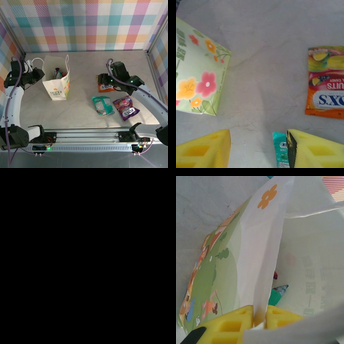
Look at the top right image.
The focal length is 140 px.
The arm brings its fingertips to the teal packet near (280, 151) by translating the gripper 4.8 cm right, 17.2 cm down and 12.3 cm forward.
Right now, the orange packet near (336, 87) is 23.1 cm from the gripper tips.
